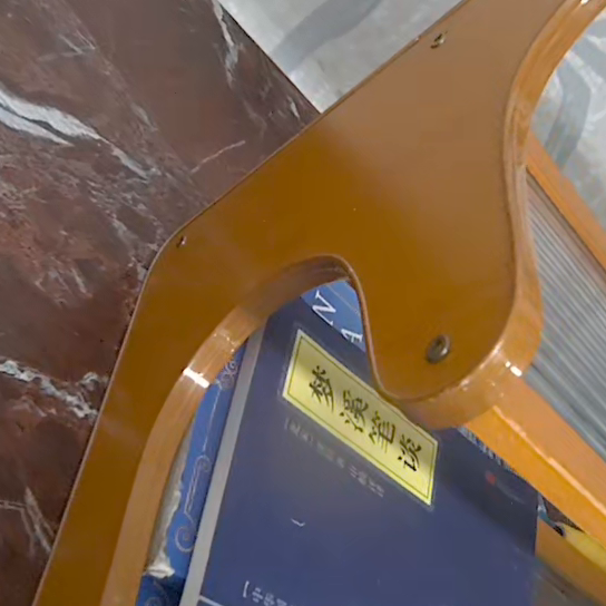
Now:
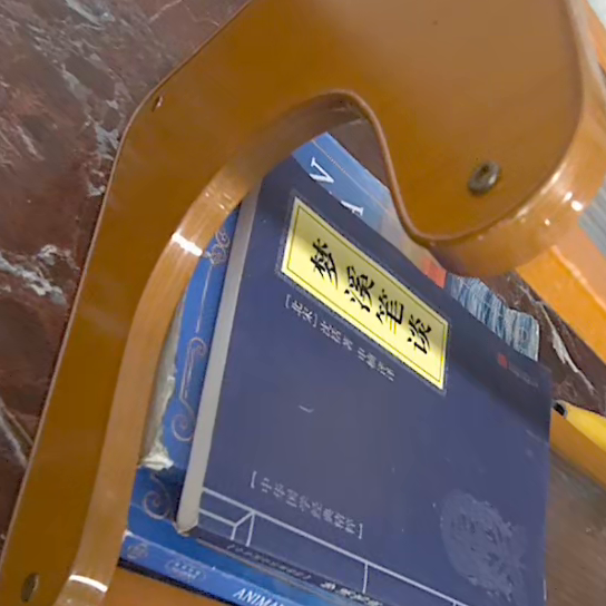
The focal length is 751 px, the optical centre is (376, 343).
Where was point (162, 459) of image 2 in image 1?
[165, 568]
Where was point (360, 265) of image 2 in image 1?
[355, 389]
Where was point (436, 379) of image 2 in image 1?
[424, 495]
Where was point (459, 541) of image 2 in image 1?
out of view
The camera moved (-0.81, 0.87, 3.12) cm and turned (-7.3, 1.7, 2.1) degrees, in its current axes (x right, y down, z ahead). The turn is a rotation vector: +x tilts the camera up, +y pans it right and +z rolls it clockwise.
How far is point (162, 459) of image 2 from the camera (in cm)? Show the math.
Same point in image 1: (165, 568)
Lens distortion: small, but non-square pixels can throw off triangulation
Depth by eye ≈ 20.0 cm
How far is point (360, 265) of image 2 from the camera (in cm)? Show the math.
Same point in image 1: (355, 389)
Lens distortion: small
With the camera's turn undone = (355, 389) rotated by (7.3, -1.7, -2.1) degrees = (333, 294)
Shift in y = 294 − 265 = 29 px
Pixels from centre = 294 − 343 = -49 px
Depth = (focal length × move down − pixels from centre × move ahead) ÷ shift = (751 × 0.87 − (-49) × 3.12) ÷ 29 = (653.37 − (-152.88)) ÷ 29 = 806.25 ÷ 29 = 27.8 cm
